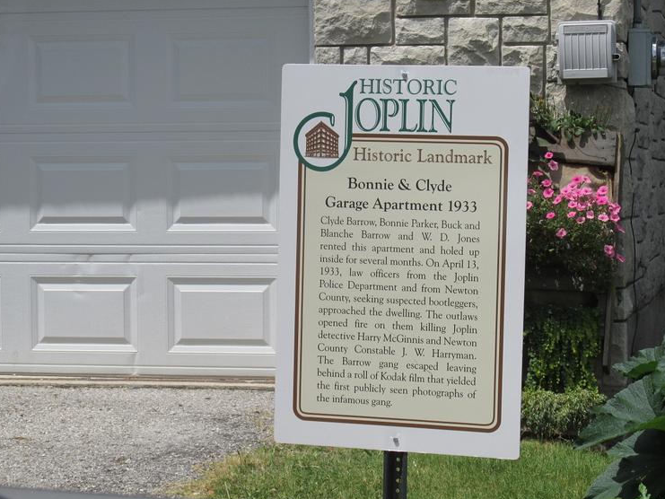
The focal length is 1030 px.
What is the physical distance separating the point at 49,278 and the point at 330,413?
3534 mm

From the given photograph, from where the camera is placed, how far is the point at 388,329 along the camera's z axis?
2703mm

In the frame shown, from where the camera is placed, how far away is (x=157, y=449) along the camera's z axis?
462cm

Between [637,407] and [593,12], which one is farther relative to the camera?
[593,12]

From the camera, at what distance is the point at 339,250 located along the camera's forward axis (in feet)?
9.00

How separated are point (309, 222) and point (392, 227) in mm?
233

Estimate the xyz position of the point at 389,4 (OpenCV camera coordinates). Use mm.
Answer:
(306, -1303, 5459)

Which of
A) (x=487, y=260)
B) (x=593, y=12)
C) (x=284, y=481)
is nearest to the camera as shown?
(x=487, y=260)

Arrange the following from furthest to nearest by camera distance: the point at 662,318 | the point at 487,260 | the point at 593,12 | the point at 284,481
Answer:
the point at 662,318 > the point at 593,12 > the point at 284,481 > the point at 487,260

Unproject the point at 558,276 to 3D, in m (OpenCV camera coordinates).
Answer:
(1.14, 0.14, 5.16)

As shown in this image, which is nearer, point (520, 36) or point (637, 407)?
point (637, 407)

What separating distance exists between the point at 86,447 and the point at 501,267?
8.74 feet

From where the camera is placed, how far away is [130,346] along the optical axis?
5.84 m

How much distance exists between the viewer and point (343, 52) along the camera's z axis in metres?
5.49

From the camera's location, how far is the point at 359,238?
8.96 feet

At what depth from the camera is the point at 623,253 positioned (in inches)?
211

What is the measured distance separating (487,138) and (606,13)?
2969 mm

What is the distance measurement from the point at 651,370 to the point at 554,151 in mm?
2439

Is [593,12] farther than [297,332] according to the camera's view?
Yes

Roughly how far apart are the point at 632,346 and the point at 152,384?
268 centimetres

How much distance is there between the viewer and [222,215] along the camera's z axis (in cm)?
575

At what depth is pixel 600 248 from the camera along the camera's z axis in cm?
498

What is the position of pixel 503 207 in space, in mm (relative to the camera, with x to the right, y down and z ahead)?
(444, -109, 2669)
